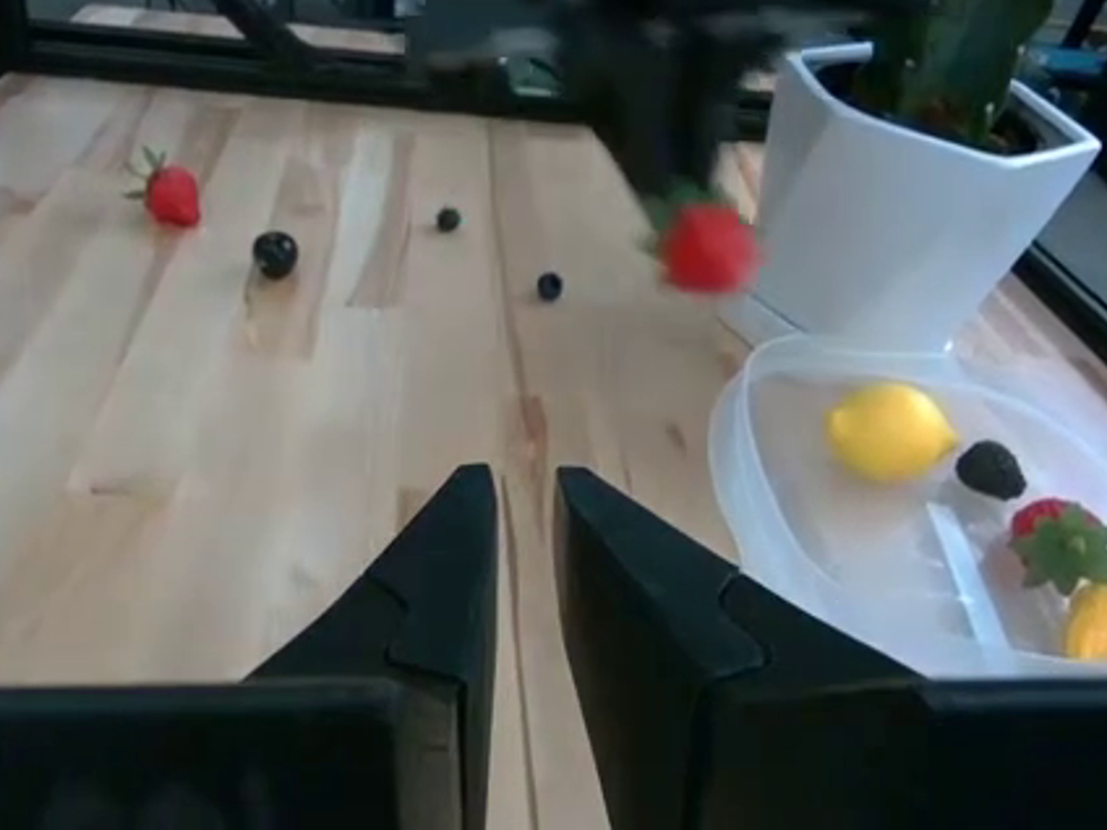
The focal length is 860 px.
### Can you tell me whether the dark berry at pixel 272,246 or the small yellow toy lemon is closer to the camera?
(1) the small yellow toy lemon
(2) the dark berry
(1) the small yellow toy lemon

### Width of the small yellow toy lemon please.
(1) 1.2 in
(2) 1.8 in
(2) 1.8 in

